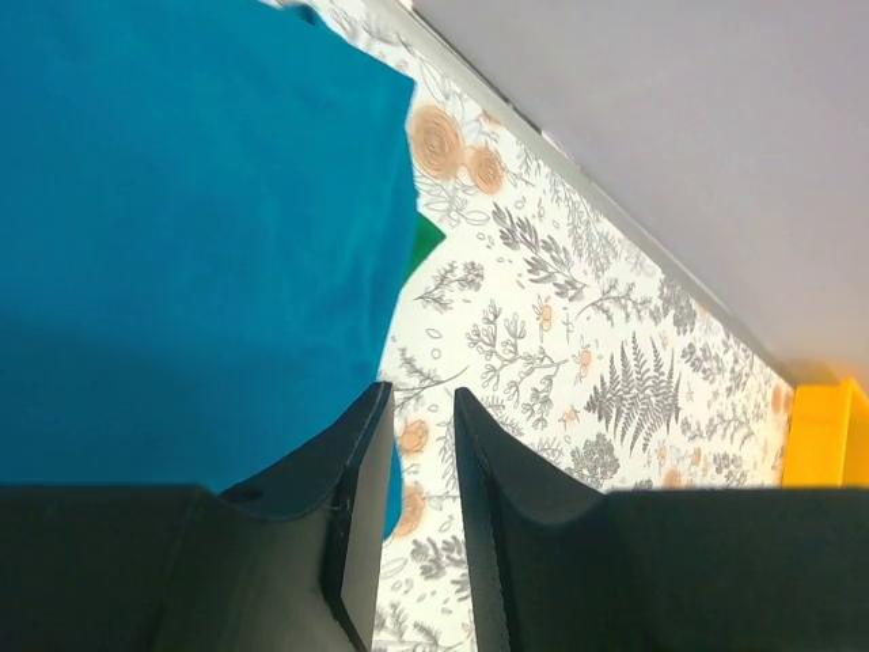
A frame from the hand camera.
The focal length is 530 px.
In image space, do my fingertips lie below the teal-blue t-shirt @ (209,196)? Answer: Yes.
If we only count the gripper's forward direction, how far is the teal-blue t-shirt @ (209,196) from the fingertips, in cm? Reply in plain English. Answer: The forward distance from the fingertips along the approach axis to the teal-blue t-shirt @ (209,196) is 8.0cm.
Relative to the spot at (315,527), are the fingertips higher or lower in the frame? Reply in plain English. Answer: The fingertips are higher in the frame.
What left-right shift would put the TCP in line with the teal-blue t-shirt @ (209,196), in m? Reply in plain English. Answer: To line the gripper up with the teal-blue t-shirt @ (209,196), it needs to move 0.078m to the left.
